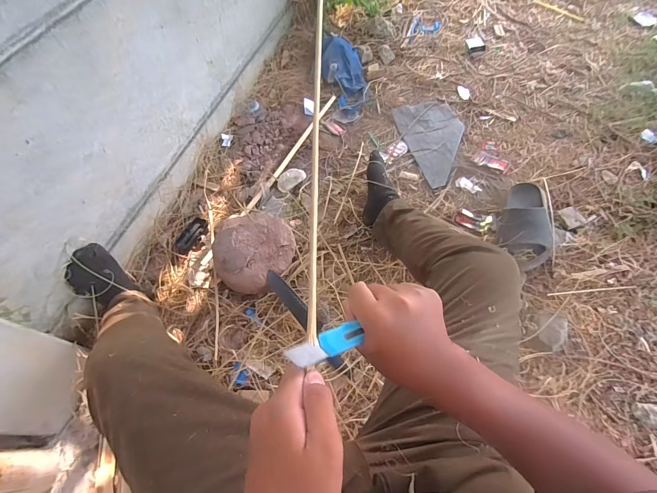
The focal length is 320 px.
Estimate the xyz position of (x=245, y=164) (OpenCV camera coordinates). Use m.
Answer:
(-0.279, -0.277, 1.085)

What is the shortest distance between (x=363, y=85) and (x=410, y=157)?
38.8cm

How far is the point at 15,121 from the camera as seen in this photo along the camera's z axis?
57.2 centimetres

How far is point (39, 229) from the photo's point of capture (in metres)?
0.658

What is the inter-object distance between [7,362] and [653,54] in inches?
76.21

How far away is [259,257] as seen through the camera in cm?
81.0

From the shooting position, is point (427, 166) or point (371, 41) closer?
point (427, 166)

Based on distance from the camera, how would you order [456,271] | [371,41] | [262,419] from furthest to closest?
[371,41] > [456,271] > [262,419]

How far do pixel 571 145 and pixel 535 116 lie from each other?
15.8 centimetres

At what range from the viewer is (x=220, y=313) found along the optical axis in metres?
0.810

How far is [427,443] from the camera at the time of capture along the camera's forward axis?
377 mm

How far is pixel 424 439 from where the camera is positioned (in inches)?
14.98

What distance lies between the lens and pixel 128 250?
34.52 inches

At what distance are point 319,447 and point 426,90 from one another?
125.2cm

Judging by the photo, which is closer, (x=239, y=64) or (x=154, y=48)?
(x=154, y=48)

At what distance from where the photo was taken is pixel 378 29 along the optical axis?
1371 millimetres

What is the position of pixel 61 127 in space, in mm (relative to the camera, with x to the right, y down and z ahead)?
(-534, -237, 645)

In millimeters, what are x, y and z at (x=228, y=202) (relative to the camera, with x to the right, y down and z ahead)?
(-313, -138, 1012)

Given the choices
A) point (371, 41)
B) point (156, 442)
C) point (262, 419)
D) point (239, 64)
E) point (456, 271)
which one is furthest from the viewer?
point (371, 41)

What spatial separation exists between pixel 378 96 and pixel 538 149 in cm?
56.6

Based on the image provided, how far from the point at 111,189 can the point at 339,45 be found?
37.49 inches

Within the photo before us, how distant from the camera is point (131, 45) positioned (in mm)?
738

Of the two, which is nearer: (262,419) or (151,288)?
(262,419)
